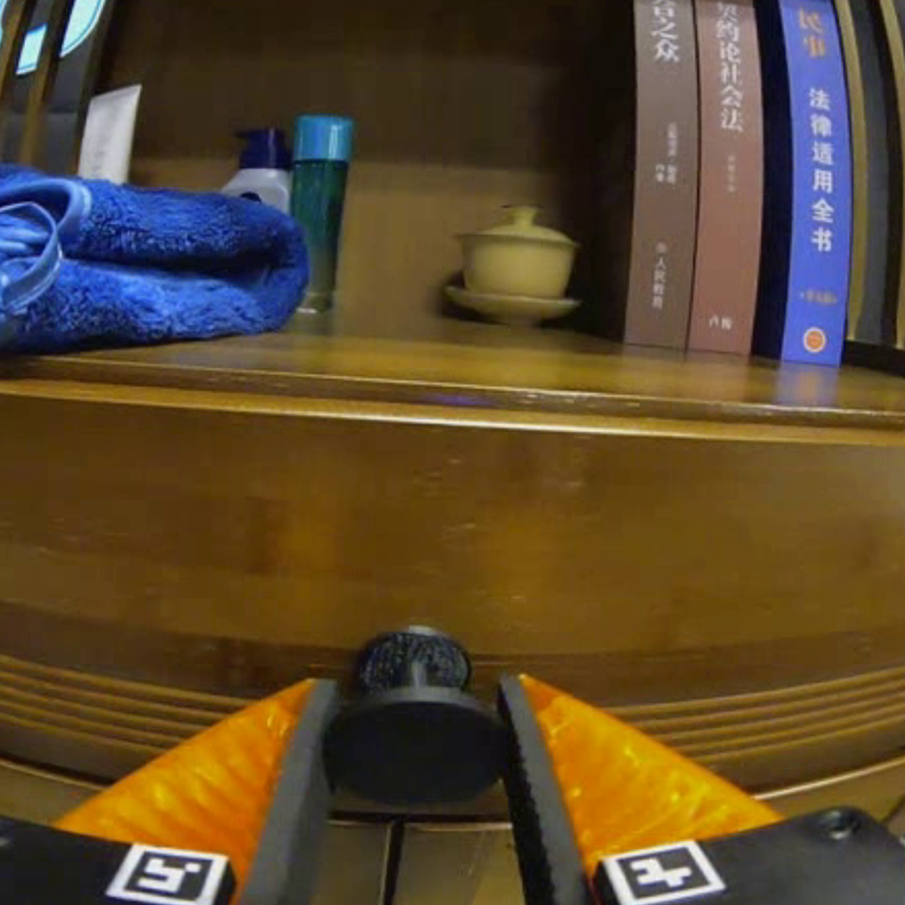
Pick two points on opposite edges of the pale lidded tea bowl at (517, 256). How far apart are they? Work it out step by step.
Real size ≈ 6.9 cm
Edge pixels: (462, 247), (569, 285)
Size in pixels = √((569 - 462)² + (285 - 247)²) = 114 px
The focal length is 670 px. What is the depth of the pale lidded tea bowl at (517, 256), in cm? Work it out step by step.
Depth = focal length × real size / size in pixels = 670 × 6.9 / 114 = 40.6 cm
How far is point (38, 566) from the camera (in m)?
0.14
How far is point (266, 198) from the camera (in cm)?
40.3
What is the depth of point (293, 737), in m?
0.11
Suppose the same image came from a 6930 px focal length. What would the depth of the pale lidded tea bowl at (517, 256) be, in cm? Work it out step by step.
Depth = focal length × real size / size in pixels = 6930 × 6.9 / 114 = 419.4 cm
